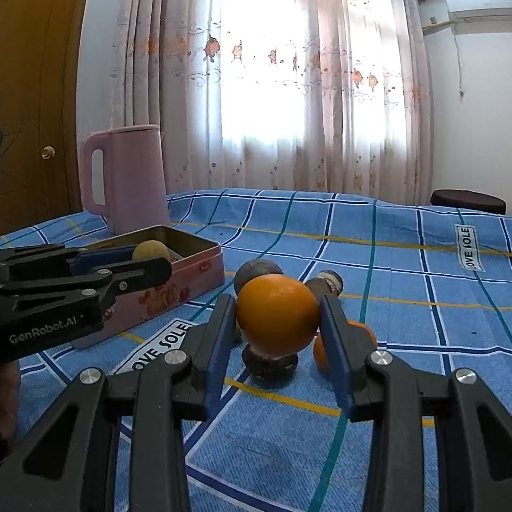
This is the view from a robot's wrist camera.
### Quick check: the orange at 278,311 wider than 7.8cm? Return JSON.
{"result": false}

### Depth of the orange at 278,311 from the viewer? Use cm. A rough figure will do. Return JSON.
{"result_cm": 11}

